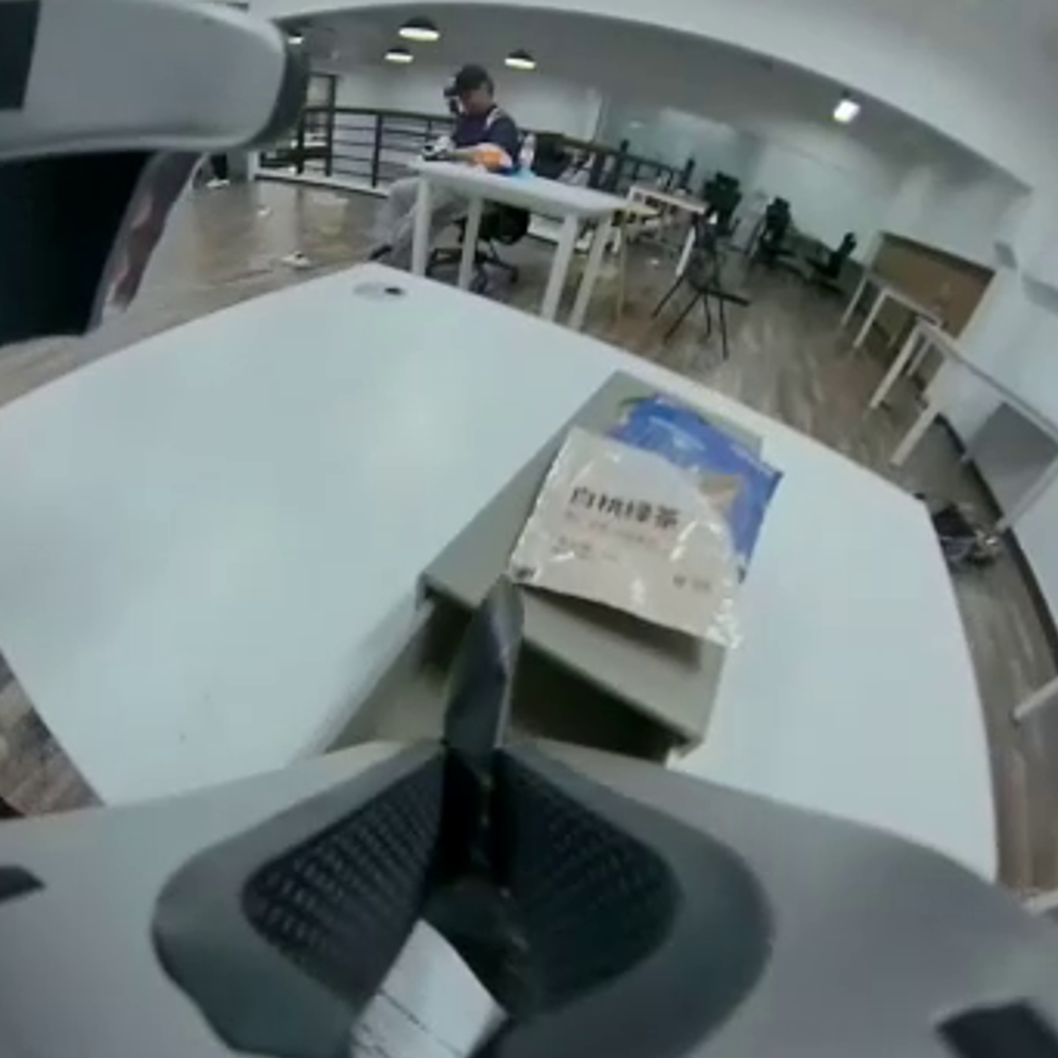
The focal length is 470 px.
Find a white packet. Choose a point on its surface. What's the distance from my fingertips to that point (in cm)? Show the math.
Where the fingertips would meet: pixel (448, 730), depth: about 10.7 cm
White packet: pixel (622, 529), depth: about 18.2 cm
Forward = object depth - fingertip depth = 18.2 - 10.7 = 7.5 cm
Right of the fingertips: about 6.4 cm
Down from the fingertips: about -4.6 cm
Straight-line distance = sqrt(forward^2 + right^2 + down^2) = sqrt(7.5^2 + 6.4^2 + (-4.6)^2) = 10.9 cm
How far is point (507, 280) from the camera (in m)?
3.022
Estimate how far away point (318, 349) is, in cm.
41.7
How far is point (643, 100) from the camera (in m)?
4.262
